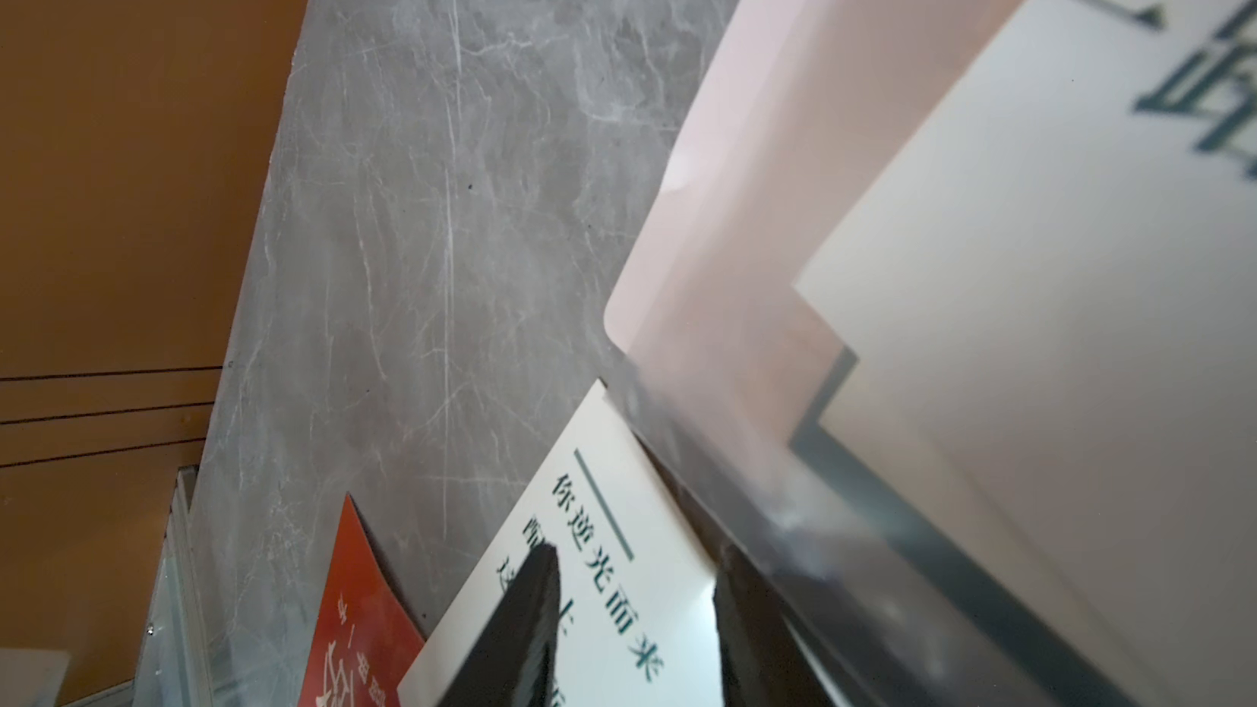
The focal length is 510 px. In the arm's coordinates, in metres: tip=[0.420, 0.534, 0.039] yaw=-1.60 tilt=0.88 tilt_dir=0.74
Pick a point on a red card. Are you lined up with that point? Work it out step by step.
Red card: pixel (369, 639)
Going straight down, the gripper lands at: (690, 544)
Gap right in the image: about -0.147 m
Gap up in the image: about -0.065 m
Image right, in the arm's axes = (cos(yaw), sin(yaw)) = (cos(-1.60), sin(-1.60)) = (-0.029, -1.000)
Image up, in the arm's axes = (-sin(yaw), cos(yaw)) = (1.000, -0.029)
Move = gap right * image right + gap up * image up = -0.147 * (-0.029, -1.000) + (-0.065) * (1.000, -0.029) = (-0.061, 0.149) m
Goal = tip + move = (0.420, 0.534) + (-0.061, 0.149) = (0.359, 0.683) m
Length of the move = sqrt((-0.061)^2 + 0.149^2) = 0.161 m
Lined up (within 0.02 m)? 0.161 >= 0.02, so no
